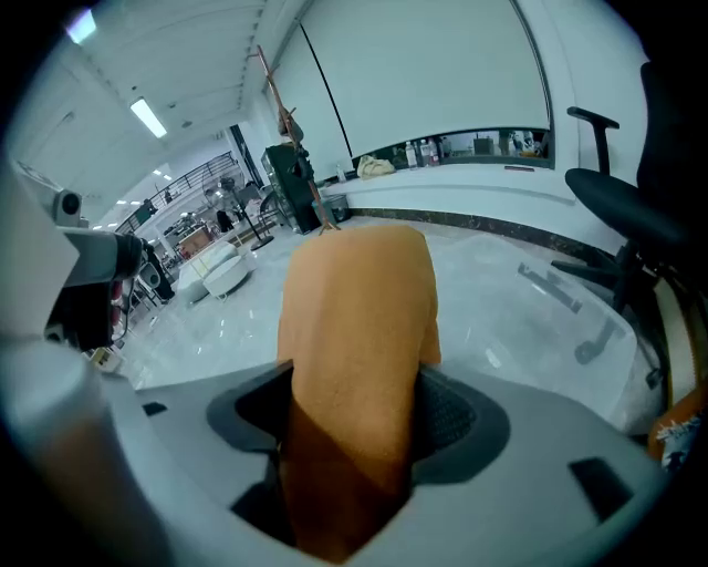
From the viewpoint of this photo, the spot at pixel [476, 203] is 78.5 cm away.
The estimated distance from the spot at pixel [386, 204] to the spot at pixel [470, 354] is 131.5 cm.
In camera coordinates, the spot at pixel [414, 207] has a depth of 116.3 cm.
